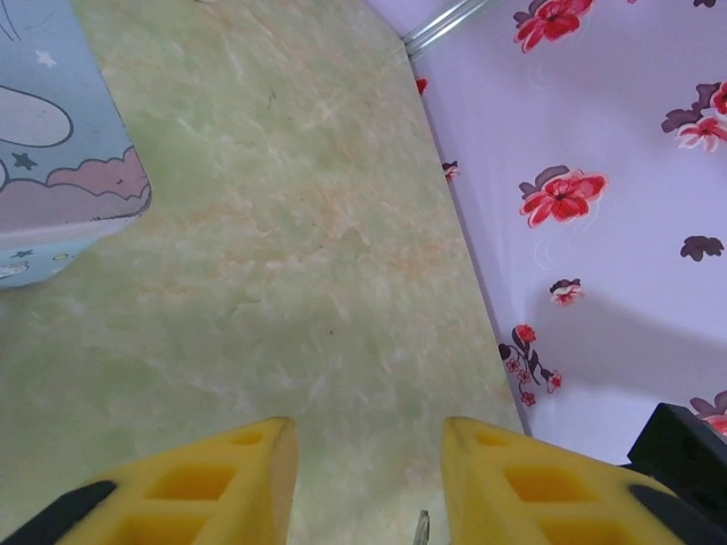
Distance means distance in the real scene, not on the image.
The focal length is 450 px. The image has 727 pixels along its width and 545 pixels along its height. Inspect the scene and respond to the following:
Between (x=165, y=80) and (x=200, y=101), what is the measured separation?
0.03m

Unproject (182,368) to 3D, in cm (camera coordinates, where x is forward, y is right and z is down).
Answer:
(23.1, -9.4, 5.0)

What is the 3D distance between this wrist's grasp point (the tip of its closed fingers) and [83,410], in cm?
15.4

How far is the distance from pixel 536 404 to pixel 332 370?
43.8 cm

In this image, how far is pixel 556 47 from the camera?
2.180ft

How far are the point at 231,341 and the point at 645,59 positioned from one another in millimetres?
657

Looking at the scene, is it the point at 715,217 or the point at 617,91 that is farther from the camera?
the point at 617,91

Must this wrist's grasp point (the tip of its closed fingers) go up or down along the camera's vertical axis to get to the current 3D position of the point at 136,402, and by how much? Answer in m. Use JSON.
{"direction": "down", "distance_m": 0.031}

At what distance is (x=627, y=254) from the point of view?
23.32 inches

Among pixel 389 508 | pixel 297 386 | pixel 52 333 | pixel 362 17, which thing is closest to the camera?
pixel 52 333

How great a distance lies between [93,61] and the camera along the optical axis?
0.531ft

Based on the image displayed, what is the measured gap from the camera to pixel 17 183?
128 mm

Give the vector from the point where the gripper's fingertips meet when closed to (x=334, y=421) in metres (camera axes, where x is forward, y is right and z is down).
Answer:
(0.210, -0.021, 0.073)

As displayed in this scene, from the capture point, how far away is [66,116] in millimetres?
147

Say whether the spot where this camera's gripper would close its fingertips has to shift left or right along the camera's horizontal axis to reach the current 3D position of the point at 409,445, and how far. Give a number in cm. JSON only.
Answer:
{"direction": "right", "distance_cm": 3.7}

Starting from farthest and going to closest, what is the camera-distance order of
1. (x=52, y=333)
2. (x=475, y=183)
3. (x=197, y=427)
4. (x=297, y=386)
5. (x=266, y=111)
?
(x=475, y=183) → (x=266, y=111) → (x=297, y=386) → (x=197, y=427) → (x=52, y=333)

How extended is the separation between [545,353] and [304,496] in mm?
481

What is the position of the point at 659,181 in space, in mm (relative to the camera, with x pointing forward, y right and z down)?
(578, 387, -119)

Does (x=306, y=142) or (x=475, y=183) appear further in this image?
(x=475, y=183)

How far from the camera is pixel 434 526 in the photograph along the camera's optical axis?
14.00 inches

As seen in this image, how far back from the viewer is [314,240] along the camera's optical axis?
1.181 feet

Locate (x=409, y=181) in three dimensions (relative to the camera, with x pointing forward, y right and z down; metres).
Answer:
(0.564, 0.058, -0.115)

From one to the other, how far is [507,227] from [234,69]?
47.6 cm

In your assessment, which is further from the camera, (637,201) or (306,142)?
(637,201)

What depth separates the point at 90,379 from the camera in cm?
19.4

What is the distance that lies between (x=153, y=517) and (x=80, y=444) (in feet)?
0.52

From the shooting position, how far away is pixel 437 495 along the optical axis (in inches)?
14.70
